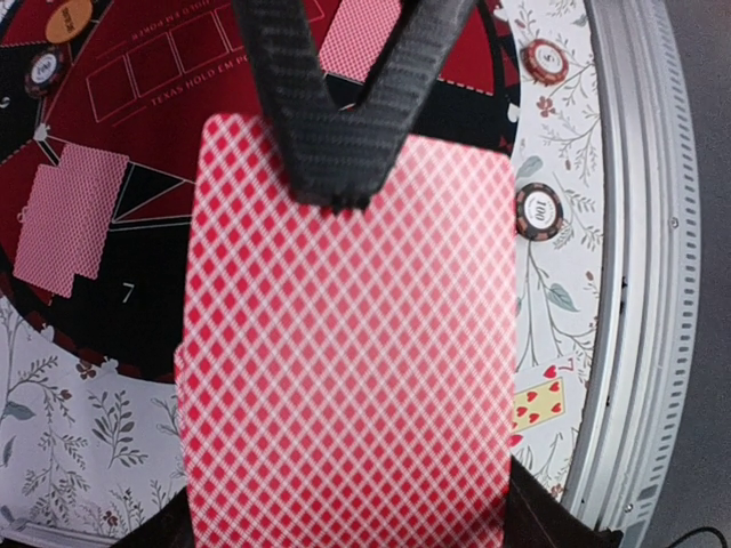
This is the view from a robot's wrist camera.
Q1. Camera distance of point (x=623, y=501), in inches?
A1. 10.6 inches

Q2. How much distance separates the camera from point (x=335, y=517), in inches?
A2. 2.4 inches

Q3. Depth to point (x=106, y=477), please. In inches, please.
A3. 8.7 inches

